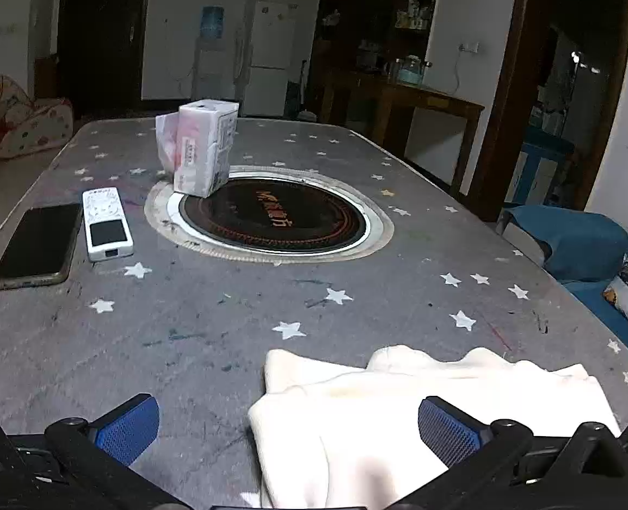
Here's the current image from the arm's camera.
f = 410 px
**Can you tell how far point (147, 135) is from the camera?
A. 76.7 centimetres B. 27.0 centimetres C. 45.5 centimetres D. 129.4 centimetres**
A

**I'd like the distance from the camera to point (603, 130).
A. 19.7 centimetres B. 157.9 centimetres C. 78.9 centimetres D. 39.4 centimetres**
B

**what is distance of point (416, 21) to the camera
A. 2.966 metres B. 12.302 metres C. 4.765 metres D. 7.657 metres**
A

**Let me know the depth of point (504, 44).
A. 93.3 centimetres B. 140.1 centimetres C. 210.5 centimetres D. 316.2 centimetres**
C

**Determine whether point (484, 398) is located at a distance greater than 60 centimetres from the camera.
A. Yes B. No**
B

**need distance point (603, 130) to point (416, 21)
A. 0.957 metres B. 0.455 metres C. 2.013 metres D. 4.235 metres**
C

